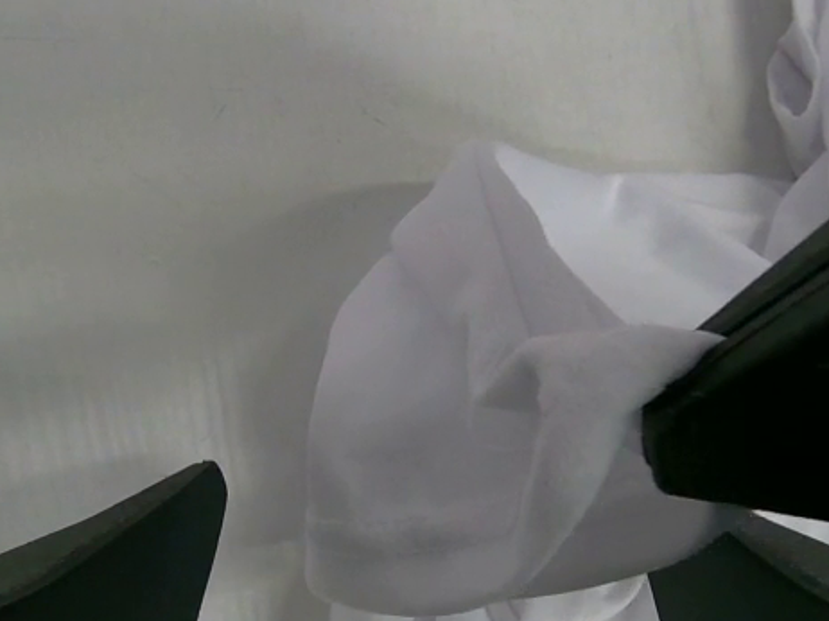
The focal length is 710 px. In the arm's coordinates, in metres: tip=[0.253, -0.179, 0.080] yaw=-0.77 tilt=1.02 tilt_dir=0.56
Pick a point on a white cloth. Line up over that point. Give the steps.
White cloth: pixel (539, 297)
Where the gripper would land: (425, 480)
Gap right in the picture ≈ 0.000 m
Gap up in the picture ≈ 0.028 m
Picture right, in the arm's axes = (cos(yaw), sin(yaw)) = (cos(-0.77), sin(-0.77)) = (0.718, -0.696)
Picture up, in the arm's axes = (-sin(yaw), cos(yaw)) = (0.696, 0.718)
Move = gap right · picture right + gap up · picture up = 0.000 · (0.718, -0.696) + 0.028 · (0.696, 0.718) = (0.019, 0.020) m
New position = tip + move = (0.253, -0.179) + (0.019, 0.020) = (0.272, -0.159) m
Distance to move = √(0.019² + 0.020²) = 0.028 m
Lined up before moving (within 0.02 m)? 0.028 ≥ 0.02, so no
